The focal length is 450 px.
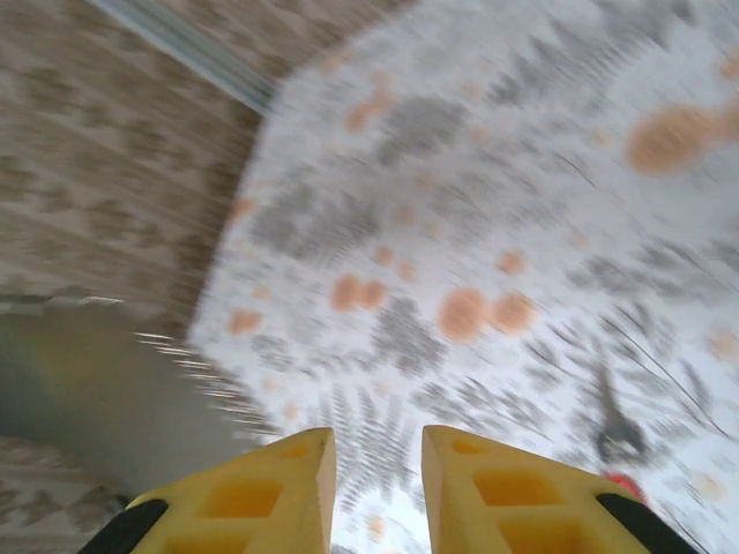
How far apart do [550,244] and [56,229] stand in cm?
67.8

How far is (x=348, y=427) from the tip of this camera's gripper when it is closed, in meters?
0.31

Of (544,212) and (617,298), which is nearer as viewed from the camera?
(617,298)

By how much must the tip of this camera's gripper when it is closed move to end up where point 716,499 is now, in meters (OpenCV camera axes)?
(0.155, 0.065, 0.109)

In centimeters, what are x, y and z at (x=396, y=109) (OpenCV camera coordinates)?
(2.7, -18.7, 50.3)

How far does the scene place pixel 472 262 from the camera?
35.0 cm

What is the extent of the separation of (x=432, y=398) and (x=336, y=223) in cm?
24.6

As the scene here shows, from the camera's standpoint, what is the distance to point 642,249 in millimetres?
262

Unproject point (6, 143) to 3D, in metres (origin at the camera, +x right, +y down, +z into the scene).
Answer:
(-0.503, -0.183, 0.612)

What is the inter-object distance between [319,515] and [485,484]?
0.03 m

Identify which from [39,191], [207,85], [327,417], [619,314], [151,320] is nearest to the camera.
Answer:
[619,314]

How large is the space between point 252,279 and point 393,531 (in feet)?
1.27

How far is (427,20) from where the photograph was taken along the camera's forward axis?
0.52 meters

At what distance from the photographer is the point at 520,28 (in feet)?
1.32

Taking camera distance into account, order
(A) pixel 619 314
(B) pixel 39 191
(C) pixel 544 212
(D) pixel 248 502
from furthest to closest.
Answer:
(B) pixel 39 191, (C) pixel 544 212, (A) pixel 619 314, (D) pixel 248 502

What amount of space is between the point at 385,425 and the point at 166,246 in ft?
1.83

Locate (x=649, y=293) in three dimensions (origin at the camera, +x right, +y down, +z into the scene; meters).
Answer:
(0.156, 0.010, 0.252)

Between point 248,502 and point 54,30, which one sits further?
point 54,30

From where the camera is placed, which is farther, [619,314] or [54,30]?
[54,30]

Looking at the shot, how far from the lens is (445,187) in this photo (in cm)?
40.2

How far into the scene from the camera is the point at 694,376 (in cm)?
22.4

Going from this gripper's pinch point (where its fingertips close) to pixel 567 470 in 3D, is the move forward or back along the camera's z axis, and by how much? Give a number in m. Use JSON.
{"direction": "back", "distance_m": 0.024}

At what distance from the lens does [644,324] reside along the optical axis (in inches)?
9.76

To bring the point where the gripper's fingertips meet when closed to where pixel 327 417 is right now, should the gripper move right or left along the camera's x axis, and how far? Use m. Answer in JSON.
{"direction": "left", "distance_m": 0.042}

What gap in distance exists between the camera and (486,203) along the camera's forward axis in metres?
0.36

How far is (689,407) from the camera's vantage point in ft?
0.72

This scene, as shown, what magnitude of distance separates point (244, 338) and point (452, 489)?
1.765ft
